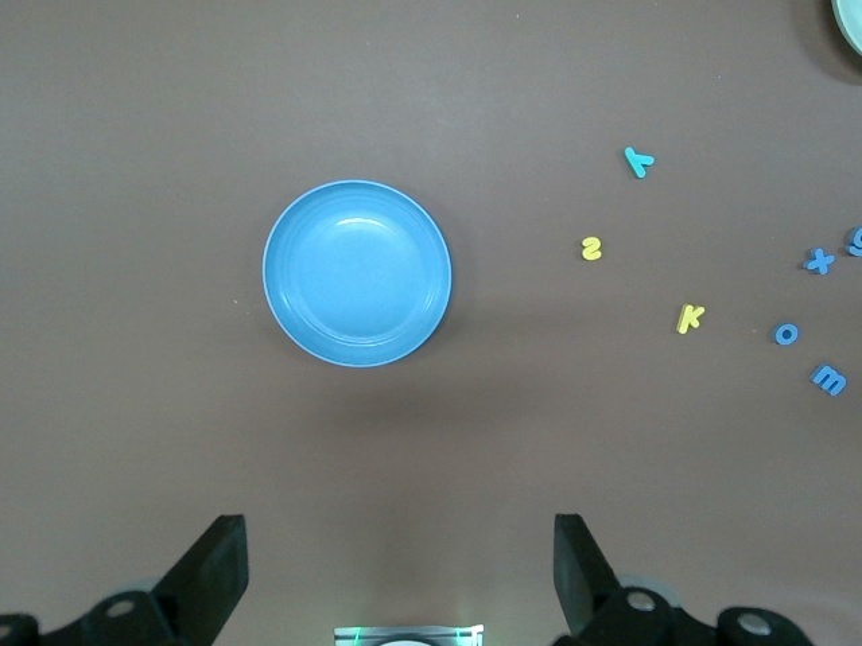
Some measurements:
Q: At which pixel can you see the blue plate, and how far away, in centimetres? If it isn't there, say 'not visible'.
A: 358,275, 56.4 centimeters
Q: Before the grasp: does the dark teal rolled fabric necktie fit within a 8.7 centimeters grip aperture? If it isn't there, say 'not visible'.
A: not visible
